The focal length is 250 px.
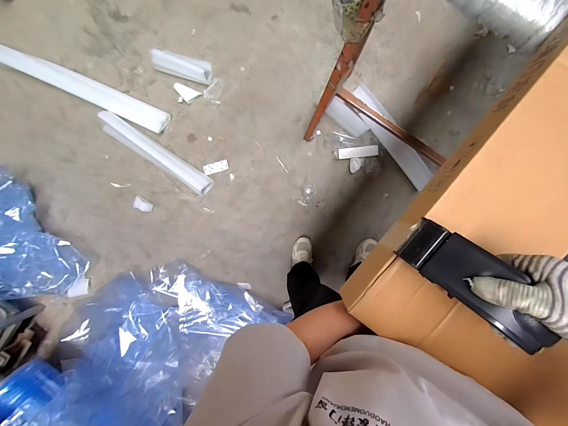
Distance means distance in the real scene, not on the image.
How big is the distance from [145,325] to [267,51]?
1501 millimetres

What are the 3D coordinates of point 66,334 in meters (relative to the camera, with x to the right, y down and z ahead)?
(-1.125, 0.626, 1.289)

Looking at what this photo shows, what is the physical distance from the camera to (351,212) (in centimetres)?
127.9

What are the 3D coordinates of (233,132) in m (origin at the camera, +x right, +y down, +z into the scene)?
(-0.252, -0.398, 1.237)

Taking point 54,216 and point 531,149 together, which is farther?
point 54,216

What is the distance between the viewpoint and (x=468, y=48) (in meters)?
1.136

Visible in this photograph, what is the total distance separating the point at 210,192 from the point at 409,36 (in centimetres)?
124.3

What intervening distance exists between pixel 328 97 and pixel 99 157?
1.199 metres

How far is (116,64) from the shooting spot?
1.216 m

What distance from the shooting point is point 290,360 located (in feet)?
0.917

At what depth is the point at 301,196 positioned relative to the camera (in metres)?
1.270

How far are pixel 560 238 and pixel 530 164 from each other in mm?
100

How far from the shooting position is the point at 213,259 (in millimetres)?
1289

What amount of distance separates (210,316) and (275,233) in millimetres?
521

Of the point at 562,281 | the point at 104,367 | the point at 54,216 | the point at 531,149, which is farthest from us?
the point at 54,216

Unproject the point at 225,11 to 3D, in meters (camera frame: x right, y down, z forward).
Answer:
(-0.283, -0.973, 1.202)

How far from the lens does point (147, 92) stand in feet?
4.101

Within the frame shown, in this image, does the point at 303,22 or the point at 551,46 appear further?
the point at 303,22

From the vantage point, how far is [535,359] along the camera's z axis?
1.115 ft

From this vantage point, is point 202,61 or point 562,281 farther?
point 202,61

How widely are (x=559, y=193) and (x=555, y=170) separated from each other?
0.029 m

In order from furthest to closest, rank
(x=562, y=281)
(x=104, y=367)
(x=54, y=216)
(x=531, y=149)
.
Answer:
1. (x=54, y=216)
2. (x=104, y=367)
3. (x=531, y=149)
4. (x=562, y=281)

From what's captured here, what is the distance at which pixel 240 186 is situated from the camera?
1.284 m
